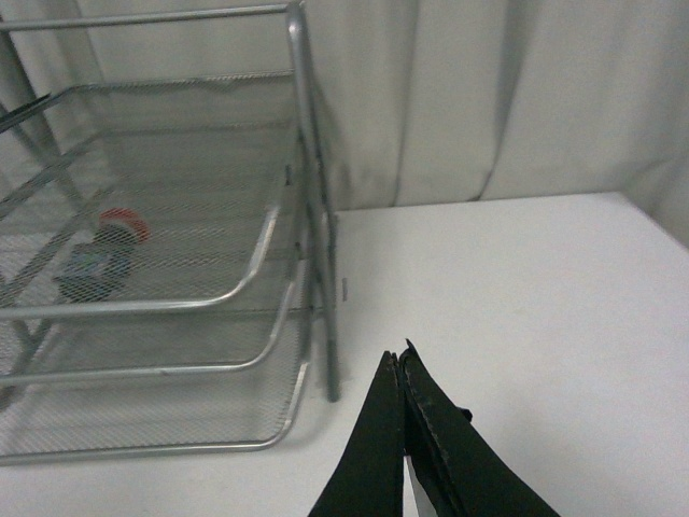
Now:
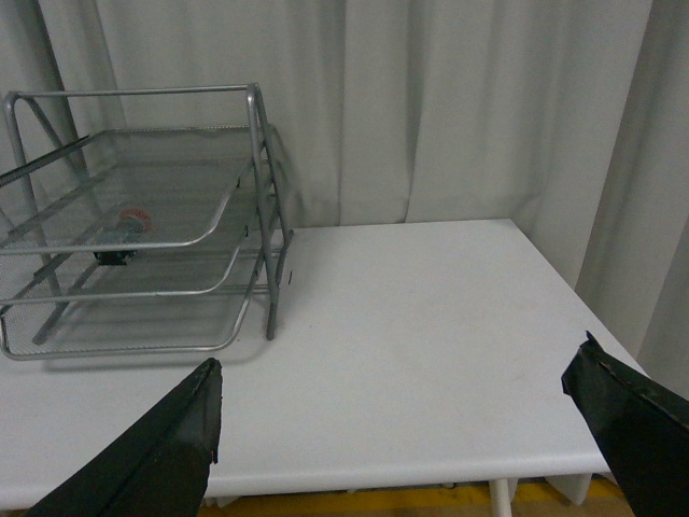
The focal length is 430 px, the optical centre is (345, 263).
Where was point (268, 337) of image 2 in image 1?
[331, 397]
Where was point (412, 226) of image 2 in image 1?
[494, 206]
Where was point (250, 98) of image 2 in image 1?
[293, 27]
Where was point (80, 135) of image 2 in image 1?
[37, 90]
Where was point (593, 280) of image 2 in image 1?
out of view
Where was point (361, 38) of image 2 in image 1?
out of view
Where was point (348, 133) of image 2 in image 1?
[419, 80]
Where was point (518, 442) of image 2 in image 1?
out of view
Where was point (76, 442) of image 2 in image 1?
out of view
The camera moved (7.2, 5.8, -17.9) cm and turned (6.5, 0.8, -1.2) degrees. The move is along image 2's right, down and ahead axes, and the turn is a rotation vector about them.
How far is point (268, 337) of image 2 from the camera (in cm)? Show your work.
Match in image 1: (331, 397)
Lens distortion: small
With the camera's turn undone = (331, 397) rotated by (-6.5, -0.8, 1.2) degrees = (321, 452)
Parallax in y = 452 - 337 = 115 px
Pixels from centre = 452 - 263 = 189 px
Depth = (focal length * move down - pixels from centre * move ahead) / parallax = (430 * 5.8 - 189 * (-17.9)) / 115 = (2494 - (-3383.1)) / 115 = 5877.1 / 115 = 51.1 cm
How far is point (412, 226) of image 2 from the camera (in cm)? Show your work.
Match in image 1: (494, 206)
Lens distortion: small
With the camera's turn undone = (494, 206) rotated by (-6.5, -0.8, 1.2) degrees = (487, 258)
Parallax in x = 487 - 412 = 75 px
Pixels from centre = 487 - 345 = 142 px
Depth = (focal length * move right - pixels from centre * move ahead) / parallax = (430 * 7.2 - 142 * (-17.9)) / 75 = (3096 - (-2541.8)) / 75 = 5637.8 / 75 = 75.2 cm
